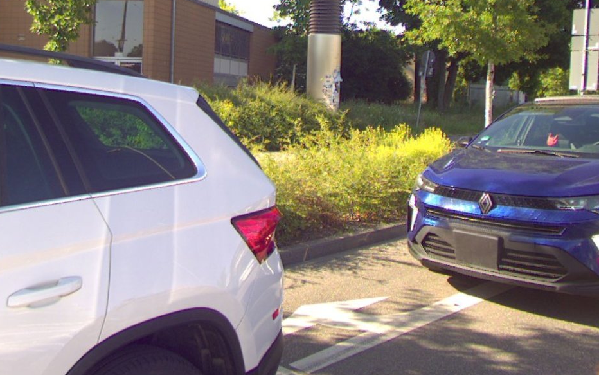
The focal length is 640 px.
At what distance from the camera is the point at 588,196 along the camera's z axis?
485cm

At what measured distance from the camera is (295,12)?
22.2 metres

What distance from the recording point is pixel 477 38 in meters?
11.6

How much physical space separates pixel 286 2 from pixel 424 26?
35.6 ft

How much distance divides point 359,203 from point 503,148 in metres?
2.35

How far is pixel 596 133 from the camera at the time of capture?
774 centimetres

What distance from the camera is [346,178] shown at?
7.98 m

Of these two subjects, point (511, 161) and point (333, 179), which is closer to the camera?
point (511, 161)

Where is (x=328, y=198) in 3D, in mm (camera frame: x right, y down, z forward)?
(296, 106, 7431)

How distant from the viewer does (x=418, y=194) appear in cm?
589

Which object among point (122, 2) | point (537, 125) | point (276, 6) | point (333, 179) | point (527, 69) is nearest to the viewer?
point (537, 125)

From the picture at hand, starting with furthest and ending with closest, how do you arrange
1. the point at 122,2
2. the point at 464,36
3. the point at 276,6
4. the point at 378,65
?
the point at 378,65 → the point at 122,2 → the point at 276,6 → the point at 464,36

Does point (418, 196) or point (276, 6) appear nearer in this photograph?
point (418, 196)

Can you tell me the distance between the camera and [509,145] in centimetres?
601

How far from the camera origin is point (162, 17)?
2239 cm

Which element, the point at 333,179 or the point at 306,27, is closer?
the point at 333,179

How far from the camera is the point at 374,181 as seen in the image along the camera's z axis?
798cm

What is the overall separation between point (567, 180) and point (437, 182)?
0.99 metres

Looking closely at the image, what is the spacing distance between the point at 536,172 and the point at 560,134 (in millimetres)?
1403

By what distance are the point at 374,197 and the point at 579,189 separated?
129 inches

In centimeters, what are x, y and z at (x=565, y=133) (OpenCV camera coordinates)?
(271, -57, 717)

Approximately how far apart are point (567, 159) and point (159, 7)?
19.1m

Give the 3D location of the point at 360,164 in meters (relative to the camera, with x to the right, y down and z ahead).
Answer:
(0.73, -0.29, 8.24)
